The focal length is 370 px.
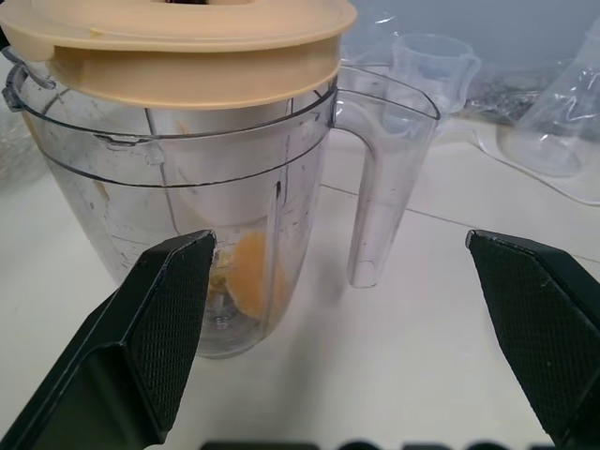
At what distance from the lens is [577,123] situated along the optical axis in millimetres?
408

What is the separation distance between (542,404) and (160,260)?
0.08m

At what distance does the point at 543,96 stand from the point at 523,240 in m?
0.43

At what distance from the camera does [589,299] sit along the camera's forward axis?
0.207ft

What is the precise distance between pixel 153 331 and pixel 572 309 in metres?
0.07

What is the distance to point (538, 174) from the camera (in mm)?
441

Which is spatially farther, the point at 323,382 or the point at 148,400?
the point at 323,382

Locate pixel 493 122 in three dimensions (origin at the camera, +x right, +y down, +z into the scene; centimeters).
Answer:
(26.1, -13.4, 48.3)

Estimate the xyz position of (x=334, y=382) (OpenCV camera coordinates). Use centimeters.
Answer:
(2.6, 10.7, 24.8)

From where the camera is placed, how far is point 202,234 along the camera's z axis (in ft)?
0.32

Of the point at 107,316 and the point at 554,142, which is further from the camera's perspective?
the point at 554,142

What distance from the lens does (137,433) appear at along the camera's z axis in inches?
2.51

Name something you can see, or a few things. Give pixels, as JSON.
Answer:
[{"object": "blender jar", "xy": [234, 234]}]

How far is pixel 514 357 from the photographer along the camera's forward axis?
0.262 feet

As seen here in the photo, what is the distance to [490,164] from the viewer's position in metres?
0.46

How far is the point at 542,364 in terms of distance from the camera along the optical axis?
2.79 inches
